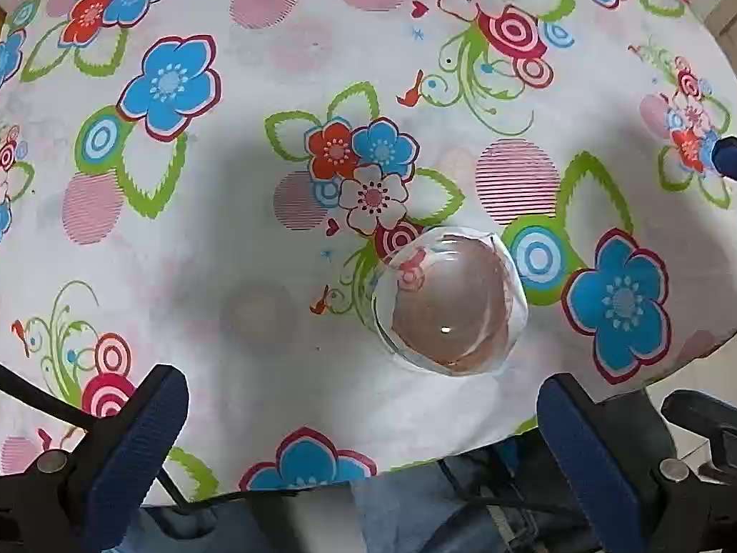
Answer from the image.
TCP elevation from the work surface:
4.6 inches
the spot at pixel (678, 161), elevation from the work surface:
0.0 inches
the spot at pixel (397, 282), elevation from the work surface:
3.1 inches
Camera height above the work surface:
10.0 inches
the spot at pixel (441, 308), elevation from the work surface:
2.8 inches
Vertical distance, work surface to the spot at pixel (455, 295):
2.8 inches
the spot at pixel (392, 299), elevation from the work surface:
3.0 inches
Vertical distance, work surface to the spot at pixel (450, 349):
2.7 inches
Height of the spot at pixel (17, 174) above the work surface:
0.0 inches
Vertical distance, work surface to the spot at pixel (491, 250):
2.9 inches
